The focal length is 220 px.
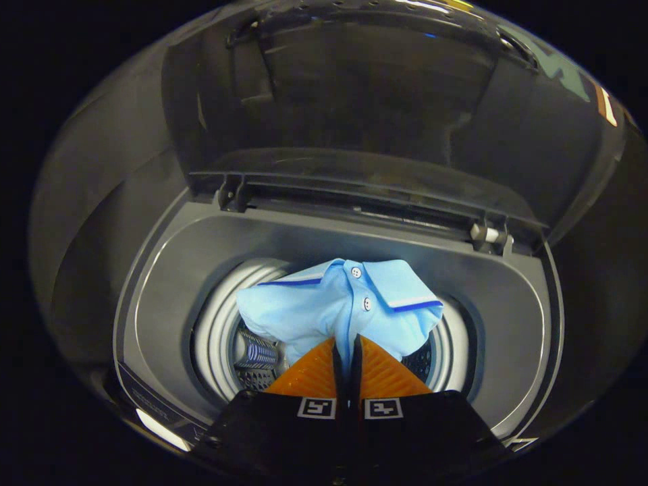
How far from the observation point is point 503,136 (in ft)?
0.331

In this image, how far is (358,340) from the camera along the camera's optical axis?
127 millimetres

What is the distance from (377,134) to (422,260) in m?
0.121

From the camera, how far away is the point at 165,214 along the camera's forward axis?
181mm

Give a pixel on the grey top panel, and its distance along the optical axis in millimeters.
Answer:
[185, 271], 188 millimeters

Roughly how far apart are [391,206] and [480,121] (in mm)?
110

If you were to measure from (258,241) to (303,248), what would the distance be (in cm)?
4.6

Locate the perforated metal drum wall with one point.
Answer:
[256, 358]

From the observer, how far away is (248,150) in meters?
0.173

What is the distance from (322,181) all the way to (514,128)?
0.523 feet

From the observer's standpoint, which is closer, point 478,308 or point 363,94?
point 363,94

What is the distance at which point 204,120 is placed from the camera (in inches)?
5.87

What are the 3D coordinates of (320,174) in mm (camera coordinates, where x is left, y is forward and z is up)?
(4, 174, 64)

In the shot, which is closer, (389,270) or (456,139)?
(456,139)

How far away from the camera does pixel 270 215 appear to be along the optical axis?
0.184 m

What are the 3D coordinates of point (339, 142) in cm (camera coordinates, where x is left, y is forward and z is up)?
(-0.9, 15.1, 8.7)

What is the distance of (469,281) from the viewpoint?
6.70 inches

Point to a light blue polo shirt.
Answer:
(337, 304)

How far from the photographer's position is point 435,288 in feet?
0.653

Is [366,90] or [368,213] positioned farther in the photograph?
[368,213]
